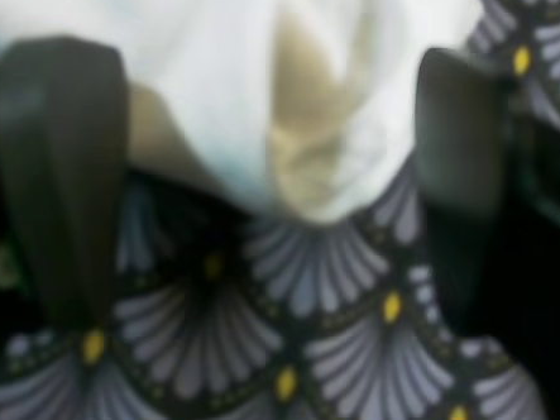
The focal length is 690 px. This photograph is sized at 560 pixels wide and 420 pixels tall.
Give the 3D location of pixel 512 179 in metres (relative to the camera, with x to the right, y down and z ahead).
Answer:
(0.028, -0.004, 0.083)

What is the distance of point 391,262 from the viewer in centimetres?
14.9

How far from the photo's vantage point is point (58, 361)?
0.13 meters

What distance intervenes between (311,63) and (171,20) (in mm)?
29

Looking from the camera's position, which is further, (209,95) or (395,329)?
(395,329)

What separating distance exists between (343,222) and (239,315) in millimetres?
29

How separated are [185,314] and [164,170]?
29 mm

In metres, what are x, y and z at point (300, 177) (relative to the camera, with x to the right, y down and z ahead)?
(0.004, -0.006, 0.133)

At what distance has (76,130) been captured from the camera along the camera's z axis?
87 millimetres

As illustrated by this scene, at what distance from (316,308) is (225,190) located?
32mm

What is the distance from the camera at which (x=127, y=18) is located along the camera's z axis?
11.5 cm

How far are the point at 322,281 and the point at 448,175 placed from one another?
0.171 ft

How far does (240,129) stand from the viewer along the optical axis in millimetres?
119

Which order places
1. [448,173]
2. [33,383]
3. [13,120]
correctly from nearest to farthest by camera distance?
[13,120] < [448,173] < [33,383]

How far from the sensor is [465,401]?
0.15m

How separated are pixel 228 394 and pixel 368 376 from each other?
3.0 centimetres

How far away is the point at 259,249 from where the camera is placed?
14.2 centimetres

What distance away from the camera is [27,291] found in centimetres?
9.0

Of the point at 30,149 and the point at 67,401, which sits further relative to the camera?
the point at 67,401

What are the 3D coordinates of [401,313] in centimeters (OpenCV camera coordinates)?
(2.6, 2.1, 15.0)

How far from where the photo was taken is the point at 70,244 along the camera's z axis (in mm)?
86

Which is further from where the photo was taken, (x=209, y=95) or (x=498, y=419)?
(x=498, y=419)

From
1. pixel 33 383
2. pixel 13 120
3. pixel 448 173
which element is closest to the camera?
pixel 13 120
